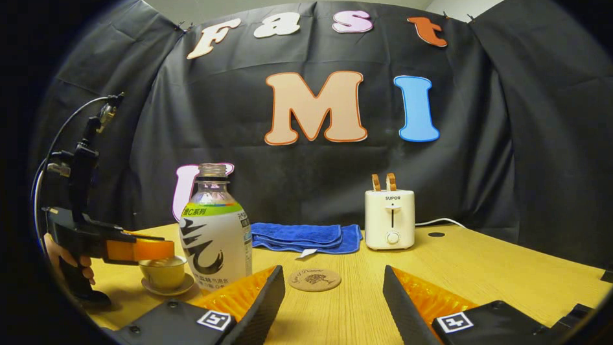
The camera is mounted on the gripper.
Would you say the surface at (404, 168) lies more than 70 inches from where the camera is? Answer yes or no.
no
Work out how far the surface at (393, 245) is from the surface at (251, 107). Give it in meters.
0.746 meters
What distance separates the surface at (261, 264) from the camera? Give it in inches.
16.7 inches
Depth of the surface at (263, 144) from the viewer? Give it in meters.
0.794 meters
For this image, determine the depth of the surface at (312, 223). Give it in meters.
0.789 meters
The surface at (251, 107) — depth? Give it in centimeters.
79.0 centimeters
